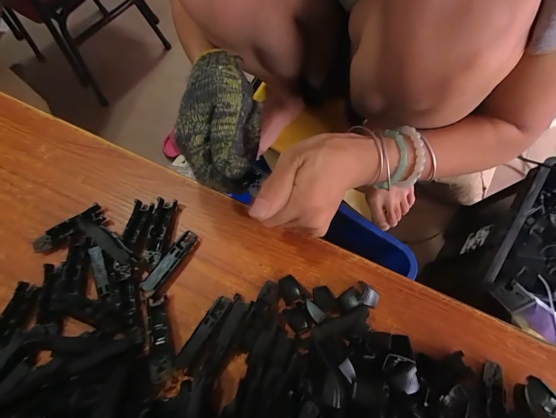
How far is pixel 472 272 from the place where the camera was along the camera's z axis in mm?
574

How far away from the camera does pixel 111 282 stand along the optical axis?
23.8cm

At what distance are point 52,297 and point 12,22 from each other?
4.632 ft

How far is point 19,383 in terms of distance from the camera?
0.210 meters

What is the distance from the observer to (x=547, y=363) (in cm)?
22.5

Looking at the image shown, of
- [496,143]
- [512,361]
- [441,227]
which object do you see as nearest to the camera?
[512,361]

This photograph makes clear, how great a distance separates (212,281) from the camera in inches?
9.79

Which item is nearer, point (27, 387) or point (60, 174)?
point (27, 387)

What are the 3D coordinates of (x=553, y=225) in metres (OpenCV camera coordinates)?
(0.612, 0.036, 0.607)

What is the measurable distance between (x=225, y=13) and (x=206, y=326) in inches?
9.87

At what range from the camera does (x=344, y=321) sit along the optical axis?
222mm

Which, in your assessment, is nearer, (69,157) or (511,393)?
(511,393)

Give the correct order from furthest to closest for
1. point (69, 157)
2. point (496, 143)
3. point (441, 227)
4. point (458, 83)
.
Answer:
point (441, 227) → point (69, 157) → point (496, 143) → point (458, 83)

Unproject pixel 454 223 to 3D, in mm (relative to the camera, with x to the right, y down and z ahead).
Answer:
(550, 47, 852)

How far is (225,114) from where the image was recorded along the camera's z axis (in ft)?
0.685

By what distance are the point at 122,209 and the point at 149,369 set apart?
0.148 meters

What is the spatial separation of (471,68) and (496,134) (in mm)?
122

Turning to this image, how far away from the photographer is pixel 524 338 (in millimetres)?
230

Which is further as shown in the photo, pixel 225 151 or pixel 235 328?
pixel 235 328

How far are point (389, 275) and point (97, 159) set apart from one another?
0.315 meters

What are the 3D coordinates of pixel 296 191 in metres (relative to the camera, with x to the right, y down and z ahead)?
(0.013, -0.012, 0.189)

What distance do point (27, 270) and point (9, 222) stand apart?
5.5 cm

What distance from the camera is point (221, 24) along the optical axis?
0.743 ft
